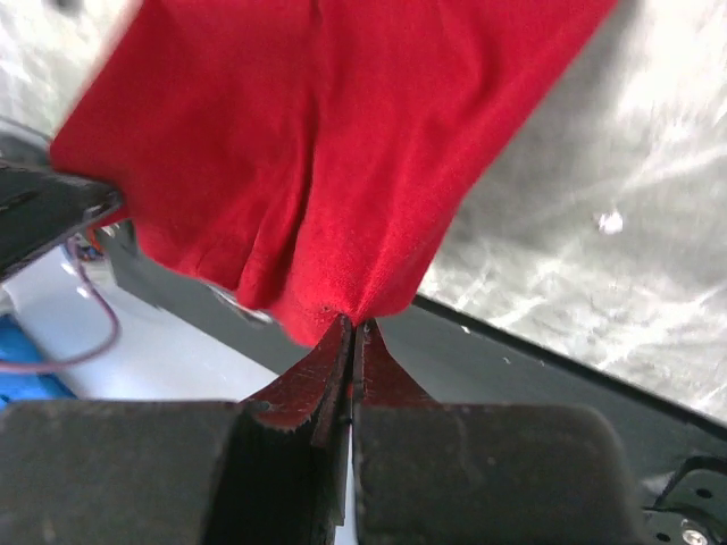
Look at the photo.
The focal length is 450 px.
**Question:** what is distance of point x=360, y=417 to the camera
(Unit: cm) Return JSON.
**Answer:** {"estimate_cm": 3.3}

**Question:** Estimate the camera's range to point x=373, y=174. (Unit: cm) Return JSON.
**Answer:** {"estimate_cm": 19.4}

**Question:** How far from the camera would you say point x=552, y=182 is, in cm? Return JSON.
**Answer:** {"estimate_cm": 19.0}

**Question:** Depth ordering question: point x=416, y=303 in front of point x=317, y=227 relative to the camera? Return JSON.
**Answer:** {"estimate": false}

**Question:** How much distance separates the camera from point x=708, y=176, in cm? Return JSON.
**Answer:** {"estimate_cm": 16.1}

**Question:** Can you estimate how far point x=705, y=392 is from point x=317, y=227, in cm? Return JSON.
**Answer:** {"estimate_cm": 18.6}

